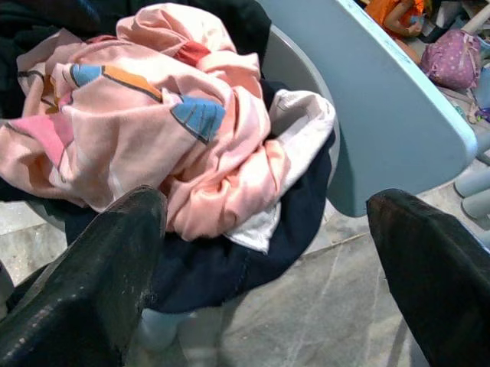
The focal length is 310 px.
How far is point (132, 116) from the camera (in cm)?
17.3
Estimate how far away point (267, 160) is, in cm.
23.3
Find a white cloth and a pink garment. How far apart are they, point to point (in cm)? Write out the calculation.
White cloth: at (302, 115), depth: about 29.6 cm
Pink garment: at (157, 106), depth: about 17.9 cm
Offset across the image: about 10.8 cm
Depth offset = 29.6 - 17.9 = 11.7 cm
Total distance = sqrt(offset across the image^2 + depth offset^2) = sqrt(10.8^2 + 11.7^2) = 15.9 cm
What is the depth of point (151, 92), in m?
0.187
